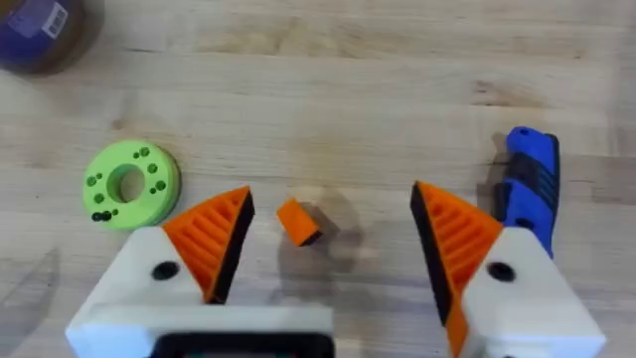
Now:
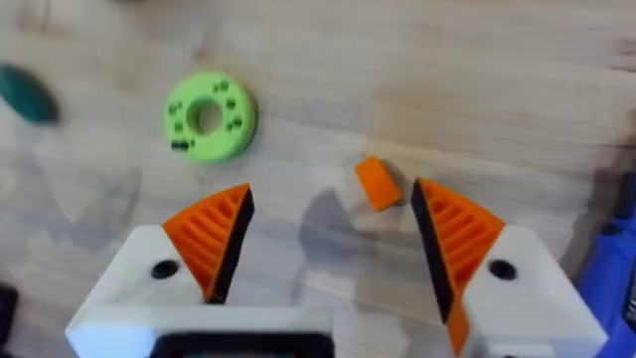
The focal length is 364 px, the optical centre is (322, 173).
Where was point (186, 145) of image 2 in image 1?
[108, 215]
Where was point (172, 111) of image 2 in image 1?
[91, 183]
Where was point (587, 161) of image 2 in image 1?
[470, 179]
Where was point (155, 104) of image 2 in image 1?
[72, 180]
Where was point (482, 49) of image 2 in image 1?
[372, 98]
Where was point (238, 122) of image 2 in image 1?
[162, 185]
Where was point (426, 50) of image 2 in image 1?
[327, 103]
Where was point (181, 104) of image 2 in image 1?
[101, 175]
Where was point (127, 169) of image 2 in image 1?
[44, 249]
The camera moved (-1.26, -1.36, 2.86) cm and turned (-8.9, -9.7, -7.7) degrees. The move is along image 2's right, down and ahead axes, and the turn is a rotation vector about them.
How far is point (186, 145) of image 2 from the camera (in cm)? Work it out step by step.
Same point in image 1: (108, 215)
Lens distortion: small
Without the rotation = (108, 215) rotated by (8.9, 9.7, 7.7) degrees = (184, 134)
Parallax in y = 134 - 145 = -11 px
Pixels from centre = 134 - 173 = -39 px
Depth = (focal length * move down - pixels from centre * move ahead) / parallax = (364 * (-1.36) - (-39) * 2.86) / (-11) = (-495.04 - (-111.54)) / (-11) = -383.5 / (-11) = 34.9 cm
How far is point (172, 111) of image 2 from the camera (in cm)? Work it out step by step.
Same point in image 1: (91, 183)
Lens distortion: small
Without the rotation = (91, 183) rotated by (8.9, 9.7, 7.7) degrees = (172, 103)
Parallax in y = 103 - 111 = -8 px, too small to triangulate
Depth by eye ~ 35.7 cm
